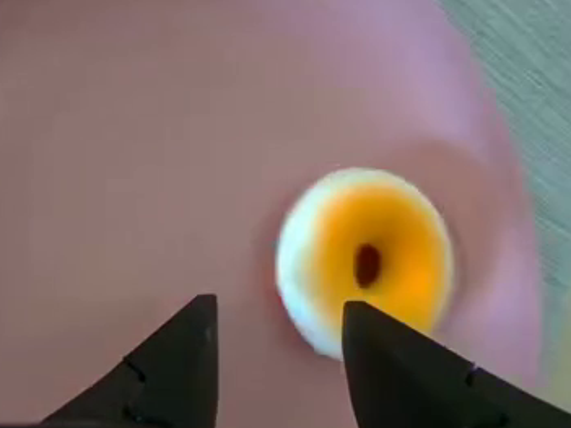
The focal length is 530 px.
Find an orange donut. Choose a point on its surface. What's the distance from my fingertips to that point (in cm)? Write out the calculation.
Where the fingertips would meet: at (289, 322), depth ≈ 11.0 cm
Orange donut: at (368, 262), depth ≈ 15.1 cm
Forward = object depth - fingertip depth = 15.1 - 11.0 = 4.1 cm
Right of the fingertips ≈ 2.6 cm
Down from the fingertips ≈ -1.0 cm
Straight-line distance = √(forward² + right² + down²) = √(4.1² + 2.6² + (-1.0)²) = 5.0 cm
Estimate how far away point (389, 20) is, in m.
0.17
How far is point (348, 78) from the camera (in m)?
0.17
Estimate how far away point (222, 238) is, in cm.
14.6
